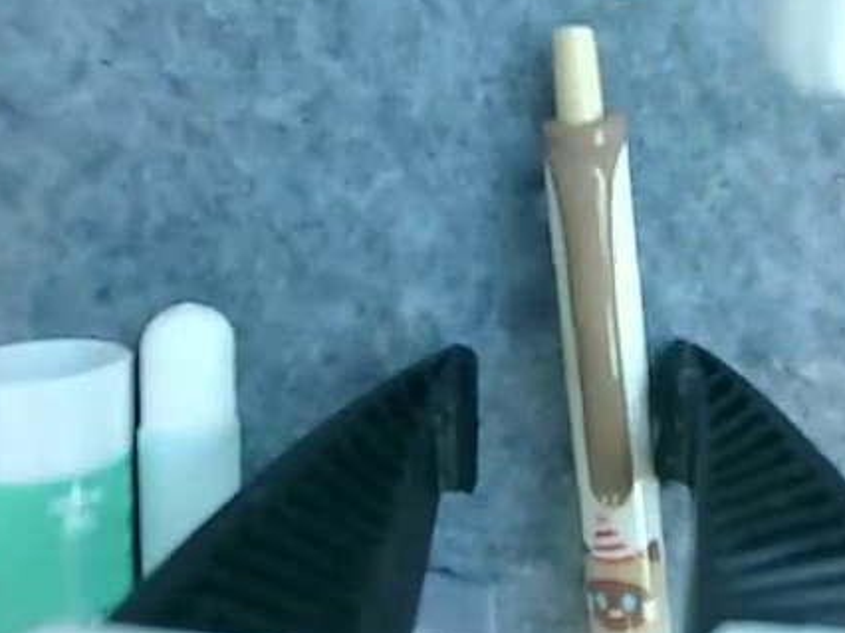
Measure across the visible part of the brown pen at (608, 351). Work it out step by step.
Real size ≈ 1.0 cm
Edge pixels: (564, 356), (645, 348)
Size in pixels = √((645 - 564)² + (356 - 348)²) = 81 px
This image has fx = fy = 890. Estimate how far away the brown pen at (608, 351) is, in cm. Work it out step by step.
Distance from the camera = focal length × real size / size in pixels = 890 × 1.0 / 81 = 11.0 cm
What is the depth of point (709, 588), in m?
0.083
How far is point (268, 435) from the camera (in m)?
0.118
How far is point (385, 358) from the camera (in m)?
0.118
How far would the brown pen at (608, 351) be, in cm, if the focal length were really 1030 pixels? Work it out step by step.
Distance from the camera = focal length × real size / size in pixels = 1030 × 1.0 / 81 = 12.7 cm
